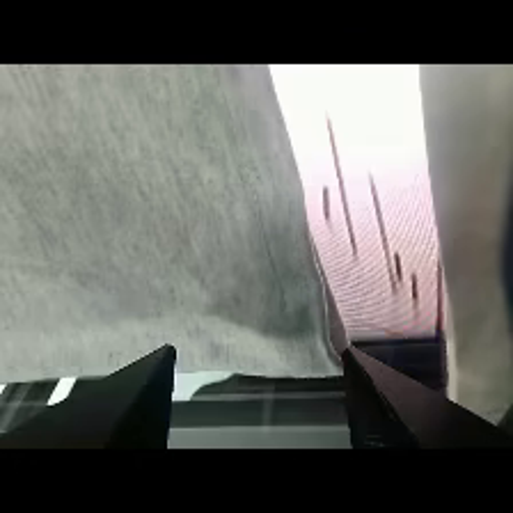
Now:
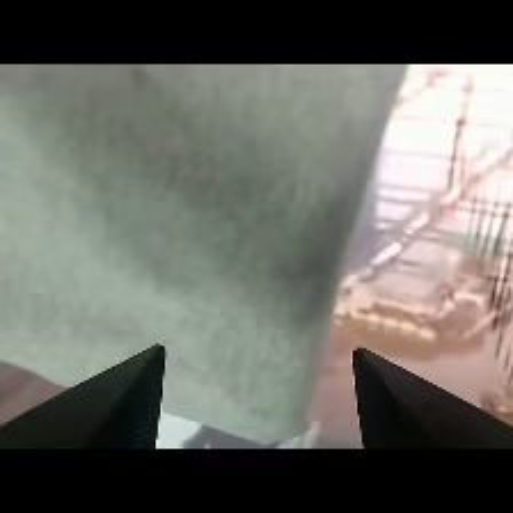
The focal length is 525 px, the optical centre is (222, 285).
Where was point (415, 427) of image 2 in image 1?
on the gripper
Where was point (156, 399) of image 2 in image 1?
on the gripper
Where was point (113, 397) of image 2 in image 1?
on the gripper
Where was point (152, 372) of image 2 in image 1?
on the gripper
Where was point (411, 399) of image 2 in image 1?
on the gripper
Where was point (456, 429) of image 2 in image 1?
on the gripper
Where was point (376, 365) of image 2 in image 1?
on the gripper
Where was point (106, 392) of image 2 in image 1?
on the gripper
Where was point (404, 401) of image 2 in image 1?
on the gripper
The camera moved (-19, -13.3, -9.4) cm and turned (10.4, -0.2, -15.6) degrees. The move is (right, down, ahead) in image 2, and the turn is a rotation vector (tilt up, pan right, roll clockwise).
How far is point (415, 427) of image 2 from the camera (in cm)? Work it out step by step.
Same point in image 1: it moves with the camera, so can't triangulate
Depth ≈ 12.2 cm
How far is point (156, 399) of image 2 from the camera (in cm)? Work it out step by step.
Same point in image 1: it moves with the camera, so can't triangulate
Depth ≈ 15.9 cm
